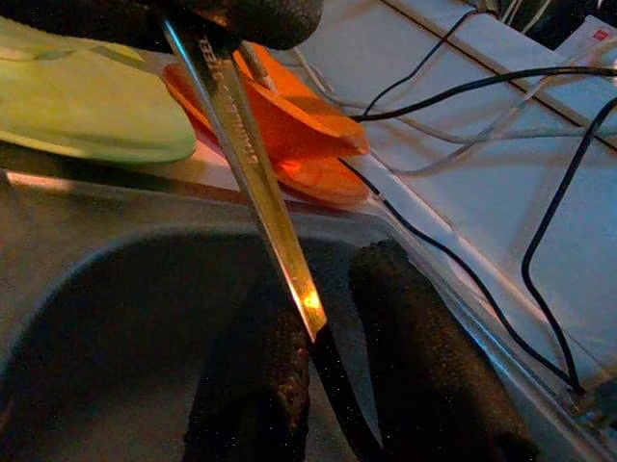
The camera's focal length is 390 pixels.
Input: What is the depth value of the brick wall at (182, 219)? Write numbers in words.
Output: no brick wall in view
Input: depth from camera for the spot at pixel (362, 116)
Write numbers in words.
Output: forty-seven centimetres
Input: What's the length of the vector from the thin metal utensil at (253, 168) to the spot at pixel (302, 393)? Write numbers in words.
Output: four centimetres
